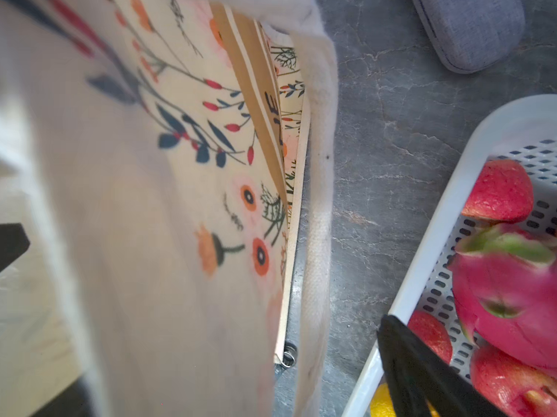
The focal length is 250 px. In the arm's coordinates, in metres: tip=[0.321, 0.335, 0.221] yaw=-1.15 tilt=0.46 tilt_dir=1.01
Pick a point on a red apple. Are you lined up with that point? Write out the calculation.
Red apple: pixel (499, 200)
Spot straight below the gripper: (312, 219)
Gap right in the image ~ 0.149 m
Gap up in the image ~ 0.033 m
Image right, in the arm's axes = (cos(yaw), sin(yaw)) = (cos(-1.15), sin(-1.15)) = (0.408, -0.913)
Image up, in the arm's axes = (-sin(yaw), cos(yaw)) = (0.913, 0.408)
Move = gap right * image right + gap up * image up = 0.149 * (0.408, -0.913) + 0.033 * (0.913, 0.408) = (0.091, -0.123) m
Goal = tip + move = (0.321, 0.335) + (0.091, -0.123) = (0.412, 0.212) m
Distance to move = sqrt(0.091**2 + (-0.123)**2) = 0.153 m
Lined up (within 0.02 m)? 0.153 >= 0.02, so no
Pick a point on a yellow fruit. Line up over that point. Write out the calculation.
Yellow fruit: pixel (379, 402)
Spot straight below the gripper: (312, 219)
Gap right in the image ~ 0.074 m
Gap up in the image ~ -0.168 m
Image right, in the arm's axes = (cos(yaw), sin(yaw)) = (cos(-1.15), sin(-1.15)) = (0.408, -0.913)
Image up, in the arm's axes = (-sin(yaw), cos(yaw)) = (0.913, 0.408)
Move = gap right * image right + gap up * image up = 0.074 * (0.408, -0.913) + (-0.168) * (0.913, 0.408) = (-0.123, -0.136) m
Goal = tip + move = (0.321, 0.335) + (-0.123, -0.136) = (0.198, 0.199) m
Distance to move = sqrt((-0.123)**2 + (-0.136)**2) = 0.183 m
Already lined up (within 0.02 m)? 0.183 >= 0.02, so no
